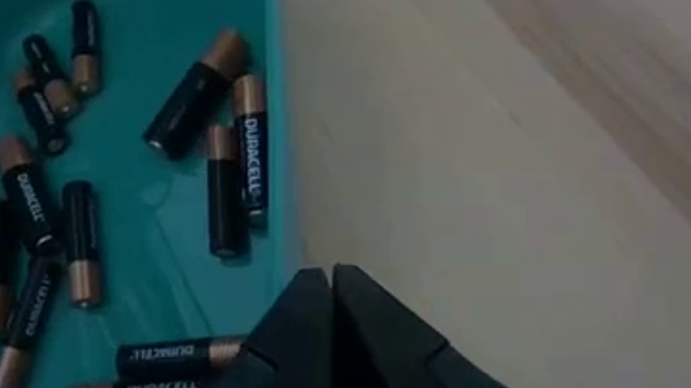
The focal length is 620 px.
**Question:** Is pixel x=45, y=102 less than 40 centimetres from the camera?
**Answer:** Yes

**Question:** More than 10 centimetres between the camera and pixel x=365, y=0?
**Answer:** Yes

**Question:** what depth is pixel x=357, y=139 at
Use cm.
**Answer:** Somewhere near 20.6 centimetres.

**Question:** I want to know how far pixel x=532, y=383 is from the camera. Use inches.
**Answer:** Somewhere near 6.6 inches.

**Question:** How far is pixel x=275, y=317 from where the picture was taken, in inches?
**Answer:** I'd estimate 3.3 inches.

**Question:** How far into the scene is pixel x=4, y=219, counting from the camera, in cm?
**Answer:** Somewhere near 20.2 centimetres.

